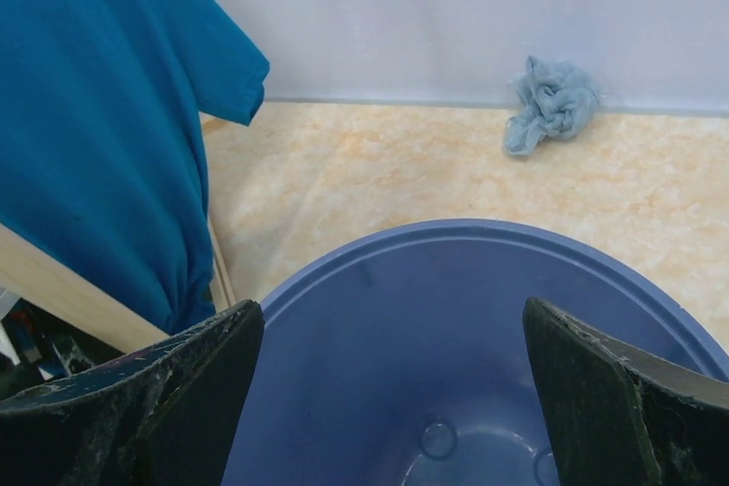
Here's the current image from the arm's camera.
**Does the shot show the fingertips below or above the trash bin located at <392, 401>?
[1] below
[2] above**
[2]

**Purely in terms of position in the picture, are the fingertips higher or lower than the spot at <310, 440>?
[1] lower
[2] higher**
[2]

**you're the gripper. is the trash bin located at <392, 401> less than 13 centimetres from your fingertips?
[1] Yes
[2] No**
[2]

